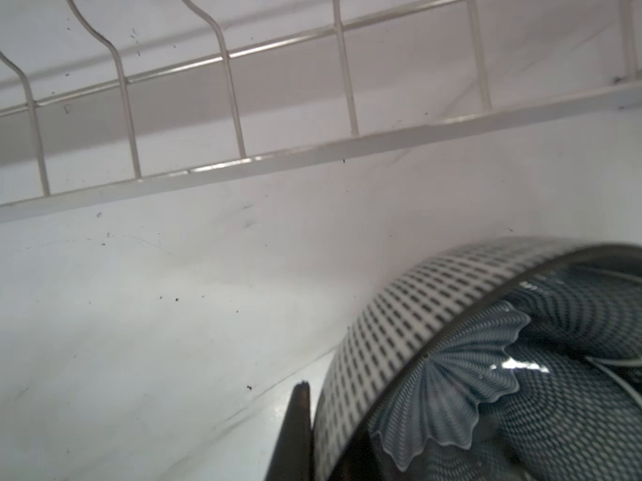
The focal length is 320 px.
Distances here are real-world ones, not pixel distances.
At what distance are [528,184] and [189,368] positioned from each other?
0.574 ft

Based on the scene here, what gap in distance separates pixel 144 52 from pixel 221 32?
3.8 centimetres

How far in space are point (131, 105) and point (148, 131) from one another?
0.01 meters

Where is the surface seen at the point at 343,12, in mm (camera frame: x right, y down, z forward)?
(9, -89, 127)

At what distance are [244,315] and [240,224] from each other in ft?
0.14

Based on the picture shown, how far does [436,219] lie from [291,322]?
0.260ft

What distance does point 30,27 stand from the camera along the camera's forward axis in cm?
14.9

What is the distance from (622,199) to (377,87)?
0.11 m

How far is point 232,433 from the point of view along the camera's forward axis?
0.537ft

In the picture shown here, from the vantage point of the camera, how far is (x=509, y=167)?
0.13m

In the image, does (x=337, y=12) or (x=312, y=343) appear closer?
(x=337, y=12)

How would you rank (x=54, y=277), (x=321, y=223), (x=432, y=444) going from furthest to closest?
(x=54, y=277)
(x=321, y=223)
(x=432, y=444)

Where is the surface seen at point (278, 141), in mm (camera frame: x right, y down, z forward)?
(-19, -42, 140)

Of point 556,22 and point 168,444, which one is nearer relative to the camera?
point 556,22

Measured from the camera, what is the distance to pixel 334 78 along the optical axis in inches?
5.21

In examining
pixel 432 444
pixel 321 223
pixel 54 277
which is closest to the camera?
pixel 432 444

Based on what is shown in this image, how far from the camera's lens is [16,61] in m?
0.15

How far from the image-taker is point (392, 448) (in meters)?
0.12

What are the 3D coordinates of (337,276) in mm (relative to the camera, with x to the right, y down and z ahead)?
(7, 15, 145)

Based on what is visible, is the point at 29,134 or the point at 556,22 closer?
the point at 556,22

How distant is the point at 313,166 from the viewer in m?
0.14

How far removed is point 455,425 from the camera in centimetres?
11.7

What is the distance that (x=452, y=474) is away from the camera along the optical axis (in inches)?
4.29
